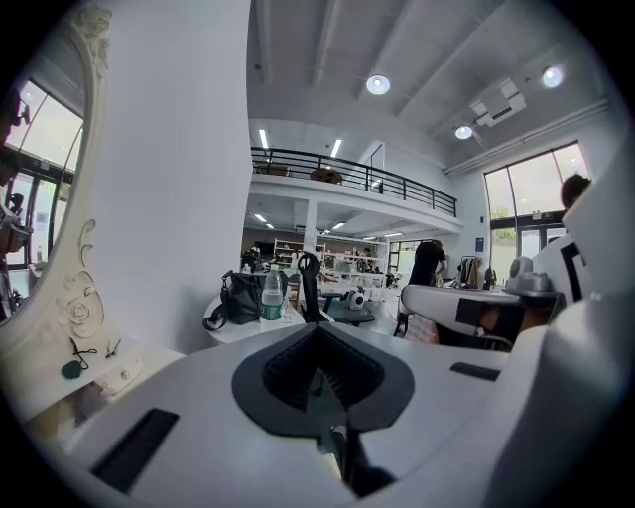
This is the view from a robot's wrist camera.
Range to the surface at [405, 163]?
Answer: 4.027 m from the camera.
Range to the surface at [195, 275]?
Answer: 0.711 m from the camera.
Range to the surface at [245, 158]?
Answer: 1.243 m from the camera.
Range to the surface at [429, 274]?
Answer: 2.108 m from the camera.
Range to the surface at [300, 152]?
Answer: 3.401 m from the camera.
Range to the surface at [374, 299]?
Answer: 3.895 m from the camera.
